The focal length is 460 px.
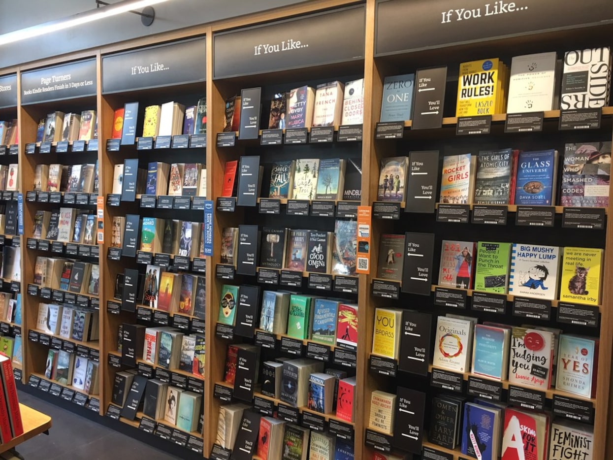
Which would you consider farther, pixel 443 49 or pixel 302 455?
pixel 302 455

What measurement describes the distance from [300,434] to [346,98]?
2112 millimetres

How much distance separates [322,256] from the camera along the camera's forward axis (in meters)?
2.83

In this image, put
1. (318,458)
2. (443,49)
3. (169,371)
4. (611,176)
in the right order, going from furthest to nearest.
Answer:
(169,371)
(318,458)
(443,49)
(611,176)

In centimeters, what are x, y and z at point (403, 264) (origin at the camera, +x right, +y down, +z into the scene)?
(53, 19, 254)

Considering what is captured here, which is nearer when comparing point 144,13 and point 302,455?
point 302,455

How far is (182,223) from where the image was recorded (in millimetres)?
3455

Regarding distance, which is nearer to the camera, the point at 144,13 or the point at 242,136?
the point at 242,136

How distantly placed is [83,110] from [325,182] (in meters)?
2.82

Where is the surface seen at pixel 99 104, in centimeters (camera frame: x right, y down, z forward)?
(-165, -101, 369)

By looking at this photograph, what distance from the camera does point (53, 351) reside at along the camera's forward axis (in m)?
4.28

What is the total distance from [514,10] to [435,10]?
1.24 ft

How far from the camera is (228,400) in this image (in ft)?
10.4

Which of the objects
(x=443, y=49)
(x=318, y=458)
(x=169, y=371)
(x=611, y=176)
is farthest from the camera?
(x=169, y=371)

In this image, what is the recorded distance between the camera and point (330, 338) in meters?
2.80

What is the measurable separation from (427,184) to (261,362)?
1.76m

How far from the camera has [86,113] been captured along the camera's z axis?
3.96m

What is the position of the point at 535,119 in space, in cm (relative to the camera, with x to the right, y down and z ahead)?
(107, -51, 215)

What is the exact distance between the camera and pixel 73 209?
413 cm

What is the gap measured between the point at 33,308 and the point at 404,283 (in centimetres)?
368

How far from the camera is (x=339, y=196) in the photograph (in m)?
2.78

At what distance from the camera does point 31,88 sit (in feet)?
13.7

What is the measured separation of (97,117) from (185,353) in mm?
2062
